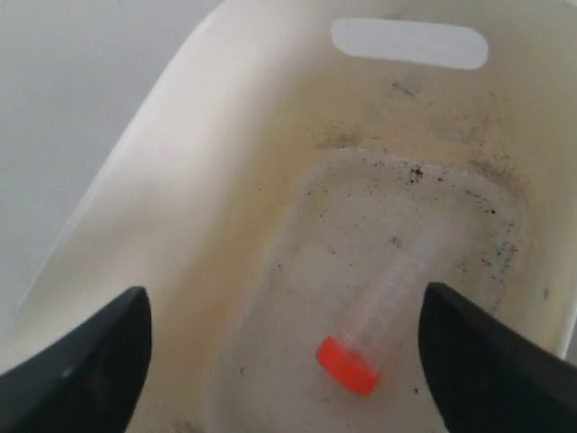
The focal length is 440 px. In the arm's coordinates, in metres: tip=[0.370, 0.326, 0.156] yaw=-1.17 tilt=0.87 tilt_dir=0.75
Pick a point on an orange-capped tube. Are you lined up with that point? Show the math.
Orange-capped tube: pixel (379, 316)
Going straight down, the gripper lands at: (383, 366)
Offset right in the picture ≈ 0.000 m
Offset up in the picture ≈ 0.028 m
Picture right, in the arm's axes = (cos(yaw), sin(yaw)) = (cos(-1.17), sin(-1.17)) = (0.390, -0.921)
Picture up, in the arm's axes = (-sin(yaw), cos(yaw)) = (0.921, 0.390)
Move = offset right · picture right + offset up · picture up = 0.000 · (0.390, -0.921) + 0.028 · (0.921, 0.390) = (0.026, 0.011) m
New position = tip + move = (0.370, 0.326) + (0.026, 0.011) = (0.396, 0.337) m
Length of the move = √(0.026² + 0.011²) = 0.028 m
Lined up (within 0.02 m)? 0.028 ≥ 0.02, so no
